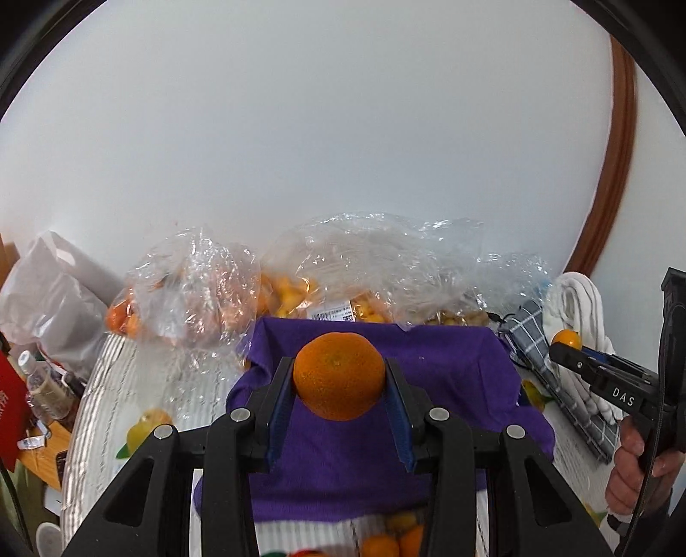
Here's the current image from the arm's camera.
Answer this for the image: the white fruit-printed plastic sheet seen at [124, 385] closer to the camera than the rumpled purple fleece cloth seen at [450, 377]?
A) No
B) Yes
B) Yes
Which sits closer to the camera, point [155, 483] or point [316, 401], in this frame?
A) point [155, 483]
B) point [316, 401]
A) point [155, 483]
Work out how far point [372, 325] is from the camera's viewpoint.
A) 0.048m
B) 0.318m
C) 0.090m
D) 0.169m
B) 0.318m
